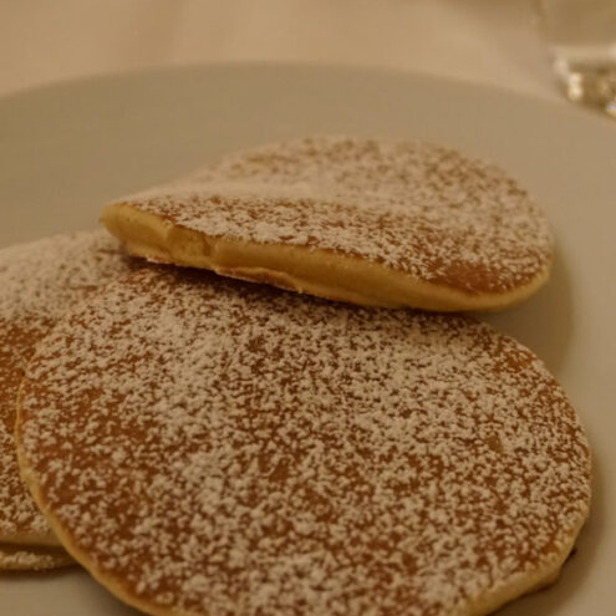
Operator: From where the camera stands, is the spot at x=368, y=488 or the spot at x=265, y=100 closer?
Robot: spot at x=368, y=488
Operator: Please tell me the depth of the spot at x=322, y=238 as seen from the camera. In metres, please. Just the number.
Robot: 0.331
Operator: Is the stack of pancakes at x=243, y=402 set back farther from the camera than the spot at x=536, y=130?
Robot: nope
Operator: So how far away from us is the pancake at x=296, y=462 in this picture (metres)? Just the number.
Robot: 0.308
